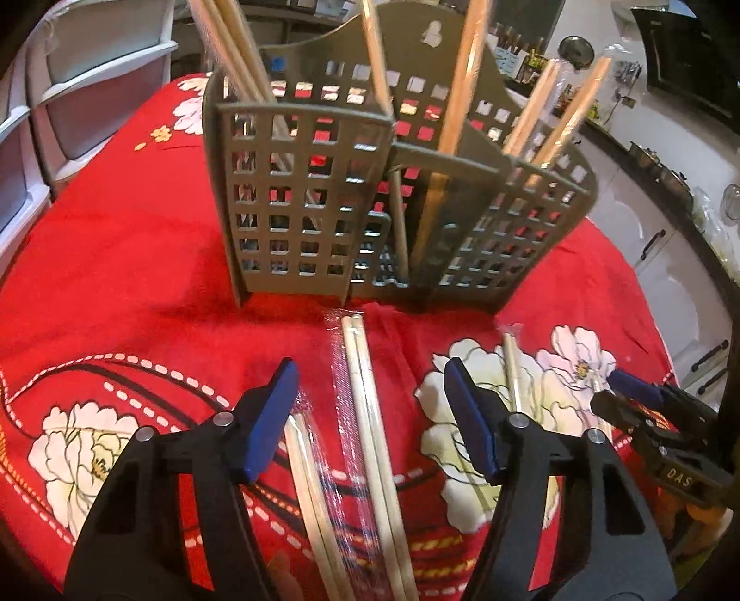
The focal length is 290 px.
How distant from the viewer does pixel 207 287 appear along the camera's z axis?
0.144m

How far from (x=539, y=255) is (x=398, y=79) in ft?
0.424

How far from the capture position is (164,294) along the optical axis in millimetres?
133

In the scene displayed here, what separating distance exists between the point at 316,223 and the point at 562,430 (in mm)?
192

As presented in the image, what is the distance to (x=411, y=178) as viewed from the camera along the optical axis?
0.568 ft

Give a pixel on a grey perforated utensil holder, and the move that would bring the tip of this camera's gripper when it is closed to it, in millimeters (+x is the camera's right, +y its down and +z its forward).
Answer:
[370,199], offset (1, -72, -23)

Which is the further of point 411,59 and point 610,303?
point 610,303

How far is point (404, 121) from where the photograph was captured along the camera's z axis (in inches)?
5.64

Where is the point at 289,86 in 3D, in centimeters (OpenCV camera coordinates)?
(-4.2, -11.1, 11.8)

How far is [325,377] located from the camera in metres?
0.130

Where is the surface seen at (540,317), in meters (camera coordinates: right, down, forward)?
(0.134, 0.017, 0.193)

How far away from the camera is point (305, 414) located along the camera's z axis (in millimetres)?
118

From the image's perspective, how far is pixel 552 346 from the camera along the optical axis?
0.590 ft

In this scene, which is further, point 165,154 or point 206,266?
point 165,154

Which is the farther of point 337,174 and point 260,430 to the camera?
point 337,174

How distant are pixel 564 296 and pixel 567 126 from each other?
15.4cm

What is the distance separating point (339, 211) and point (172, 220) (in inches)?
5.53

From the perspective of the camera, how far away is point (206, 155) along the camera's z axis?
0.079 metres
